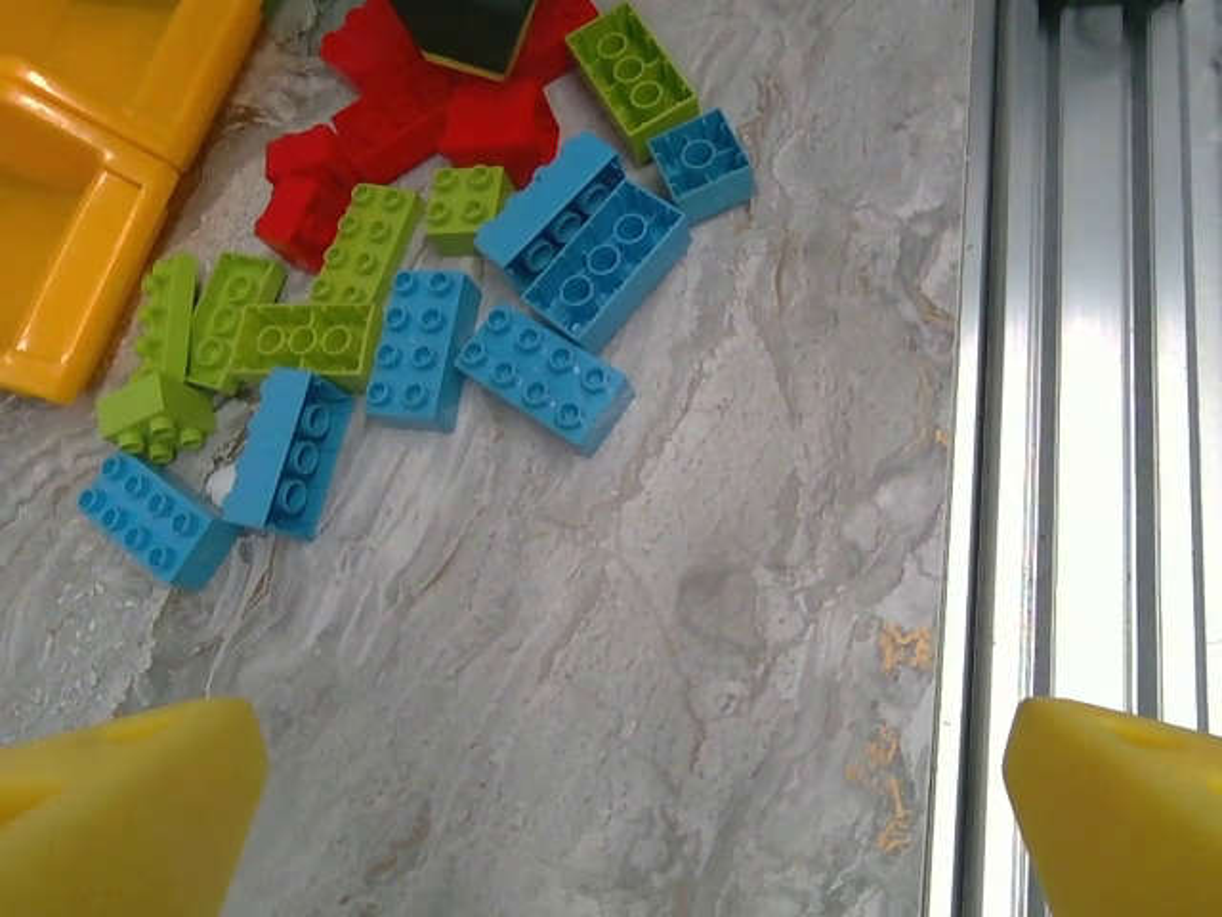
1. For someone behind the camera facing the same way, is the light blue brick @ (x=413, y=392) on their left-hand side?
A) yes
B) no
A
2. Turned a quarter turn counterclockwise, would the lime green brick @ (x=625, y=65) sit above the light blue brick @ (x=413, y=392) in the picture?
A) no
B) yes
B
